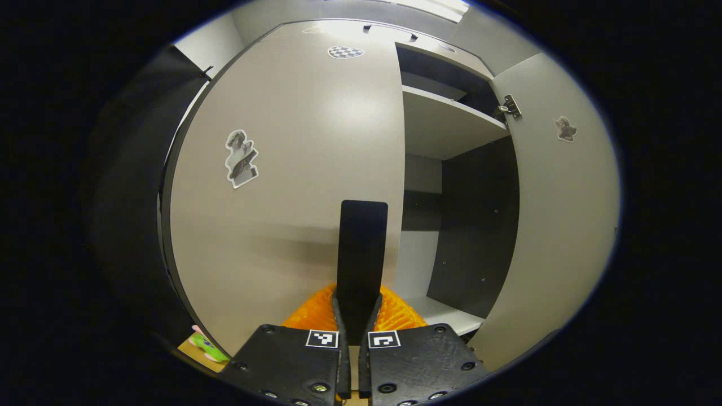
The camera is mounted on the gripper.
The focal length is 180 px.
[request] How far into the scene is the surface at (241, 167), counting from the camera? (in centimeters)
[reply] I'd estimate 12.6 centimeters.
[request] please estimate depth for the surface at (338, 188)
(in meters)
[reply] The depth is 0.140 meters.
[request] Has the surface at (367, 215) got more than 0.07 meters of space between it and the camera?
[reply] Yes
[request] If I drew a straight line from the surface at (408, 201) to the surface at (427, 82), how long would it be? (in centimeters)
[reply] Around 33.1 centimeters, point to point.
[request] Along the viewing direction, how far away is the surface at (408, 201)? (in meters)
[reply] Its depth is about 0.438 meters.
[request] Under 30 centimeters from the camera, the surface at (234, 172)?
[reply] Yes
